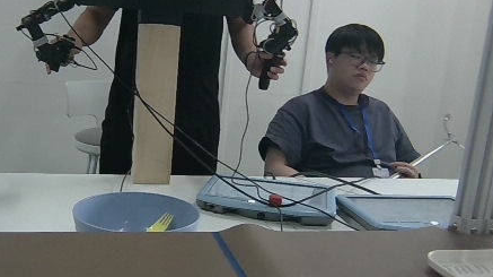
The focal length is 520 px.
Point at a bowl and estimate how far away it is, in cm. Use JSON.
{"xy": [114, 211], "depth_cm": 86.4}
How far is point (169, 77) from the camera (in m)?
1.246
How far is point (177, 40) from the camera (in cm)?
123.2
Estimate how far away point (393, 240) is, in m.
0.730
